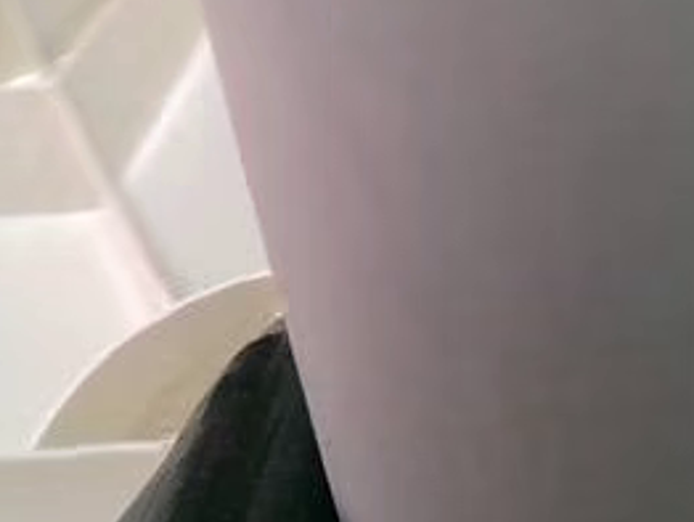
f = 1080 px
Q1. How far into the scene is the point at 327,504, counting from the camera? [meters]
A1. 0.066

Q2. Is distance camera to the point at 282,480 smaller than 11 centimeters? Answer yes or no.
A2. Yes.

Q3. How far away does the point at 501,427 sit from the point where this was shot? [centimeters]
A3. 5.5

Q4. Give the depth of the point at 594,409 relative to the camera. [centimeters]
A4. 5.3

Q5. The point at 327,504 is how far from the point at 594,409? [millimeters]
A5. 20

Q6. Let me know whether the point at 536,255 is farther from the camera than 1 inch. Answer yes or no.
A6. Yes.

